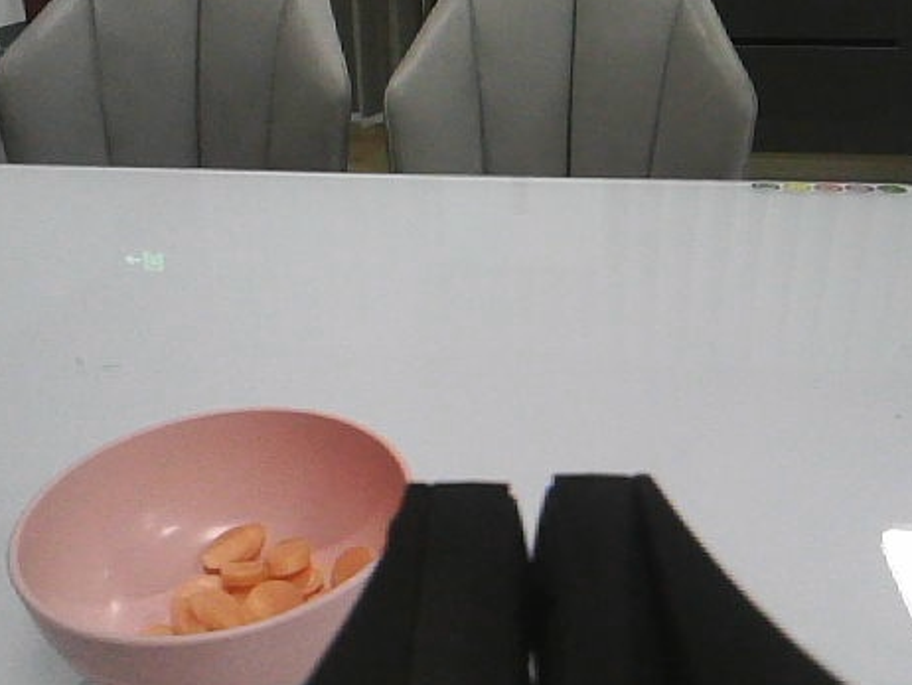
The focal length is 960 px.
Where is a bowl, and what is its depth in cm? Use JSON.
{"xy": [107, 541], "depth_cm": 37.3}
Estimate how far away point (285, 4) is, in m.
1.257
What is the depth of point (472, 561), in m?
0.096
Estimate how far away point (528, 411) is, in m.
0.518
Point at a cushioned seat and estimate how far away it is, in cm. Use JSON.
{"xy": [182, 54], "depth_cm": 129.7}
